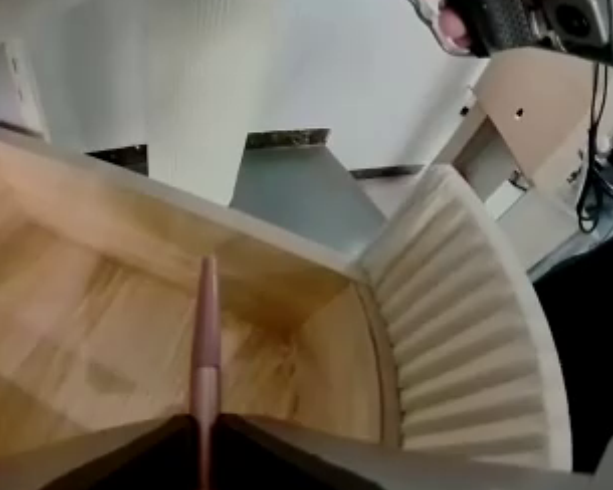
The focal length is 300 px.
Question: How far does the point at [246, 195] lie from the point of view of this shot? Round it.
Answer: 1.1 m

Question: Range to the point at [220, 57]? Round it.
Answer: 0.6 m

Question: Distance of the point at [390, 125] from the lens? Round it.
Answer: 1.6 m

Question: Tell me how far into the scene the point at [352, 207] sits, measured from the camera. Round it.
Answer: 1.3 m

